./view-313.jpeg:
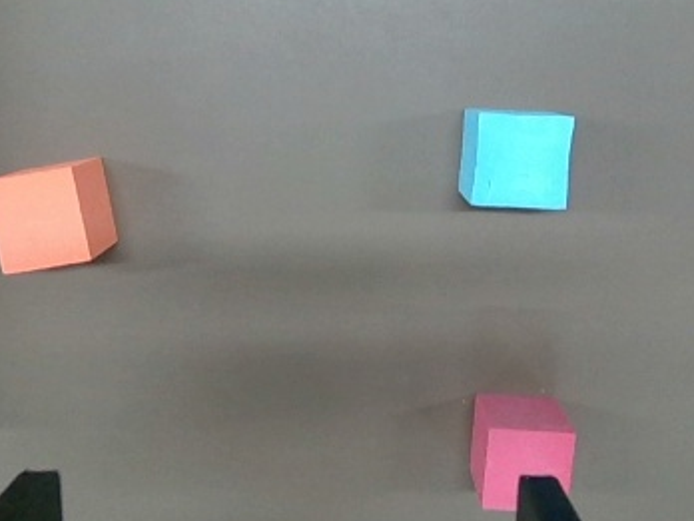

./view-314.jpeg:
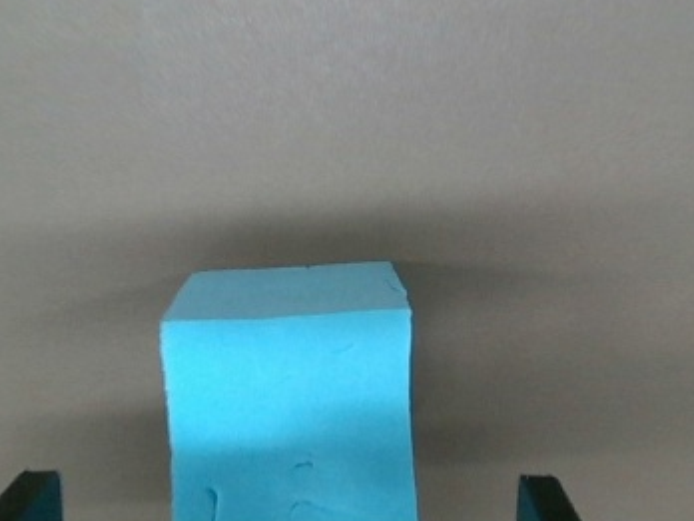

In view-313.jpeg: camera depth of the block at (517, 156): 47.8 cm.
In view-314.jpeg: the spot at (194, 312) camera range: 19.3 cm.
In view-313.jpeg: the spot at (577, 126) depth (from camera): 53.3 cm.
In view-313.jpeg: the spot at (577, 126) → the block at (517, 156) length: 8.2 cm.
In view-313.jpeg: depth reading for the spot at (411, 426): 58.6 cm.
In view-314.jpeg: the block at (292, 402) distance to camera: 18.9 cm.
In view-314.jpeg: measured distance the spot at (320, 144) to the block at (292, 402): 8.4 cm.
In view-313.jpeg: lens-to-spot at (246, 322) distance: 56.9 cm.
